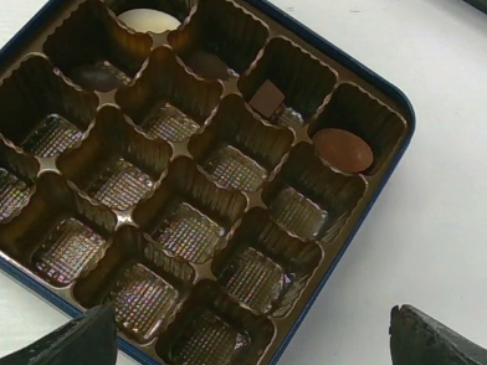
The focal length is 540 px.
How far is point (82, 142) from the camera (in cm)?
25.8
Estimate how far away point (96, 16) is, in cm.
27.5
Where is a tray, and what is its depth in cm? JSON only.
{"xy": [152, 200], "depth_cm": 25.9}
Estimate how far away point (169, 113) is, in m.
0.304
